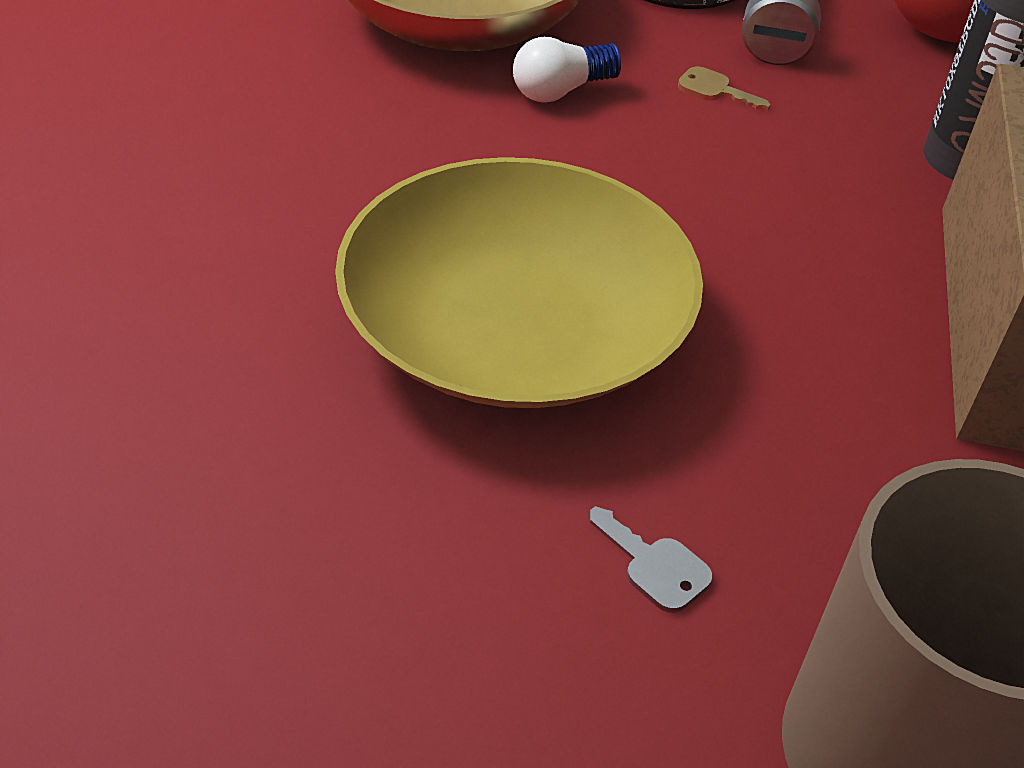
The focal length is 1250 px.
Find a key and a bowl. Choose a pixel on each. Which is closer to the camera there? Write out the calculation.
Key: at (715, 87), depth ≈ 61.7 cm
Bowl: at (519, 281), depth ≈ 51.0 cm
Depths: 51.0 < 61.7
Answer: bowl
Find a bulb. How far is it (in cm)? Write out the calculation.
Pixel: (561, 67)
Opposite edges: (513, 69), (620, 69)
Apparent span = 620 - 513 = 107 px
Real span ≈ 5.3 cm
Distance from the camera = focal length · real span / apparent span = 1250 · 5.3 / 107 = 61.9 cm
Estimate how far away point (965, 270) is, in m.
0.499
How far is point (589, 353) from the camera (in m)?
0.483
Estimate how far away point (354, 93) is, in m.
0.603
